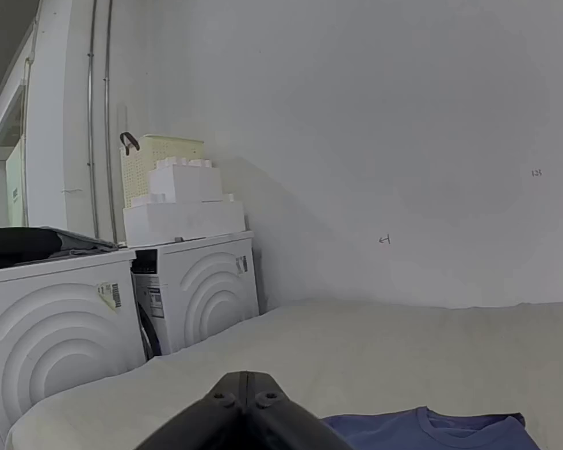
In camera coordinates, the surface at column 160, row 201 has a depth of 114.9cm.
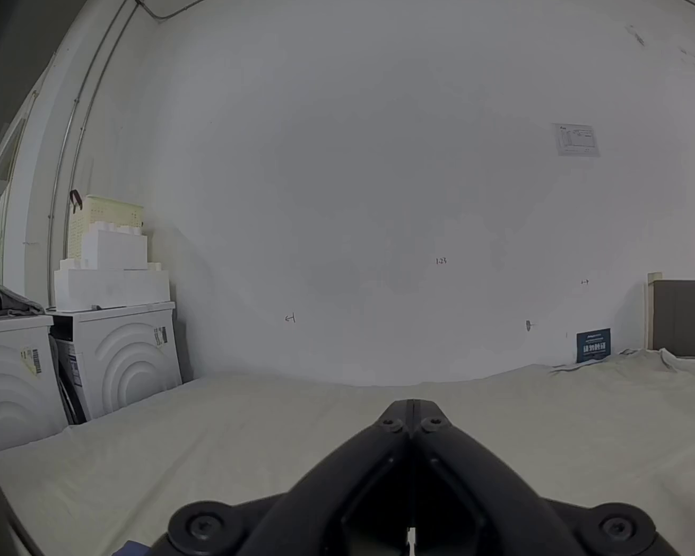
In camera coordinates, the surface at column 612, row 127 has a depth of 88.5cm.
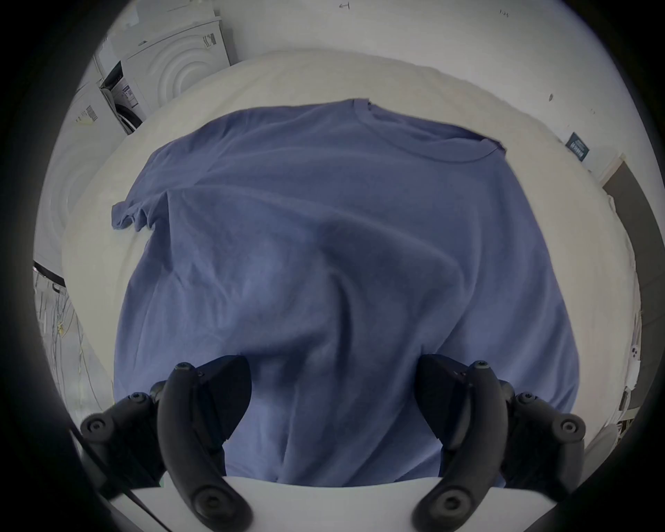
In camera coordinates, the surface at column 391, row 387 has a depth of 9.8cm.
